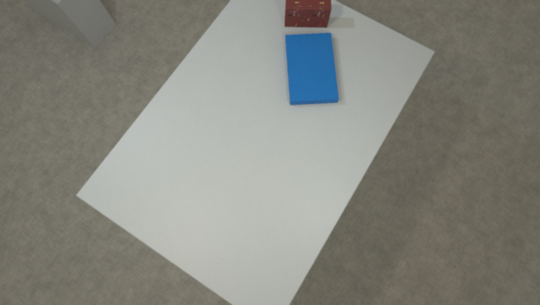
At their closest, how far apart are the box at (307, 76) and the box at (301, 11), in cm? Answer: 3.4
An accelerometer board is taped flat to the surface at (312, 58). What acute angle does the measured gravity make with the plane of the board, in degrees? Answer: 90
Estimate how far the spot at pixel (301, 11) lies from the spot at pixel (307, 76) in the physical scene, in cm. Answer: 18.7
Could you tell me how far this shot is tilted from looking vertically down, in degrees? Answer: 16
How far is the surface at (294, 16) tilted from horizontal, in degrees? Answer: 90
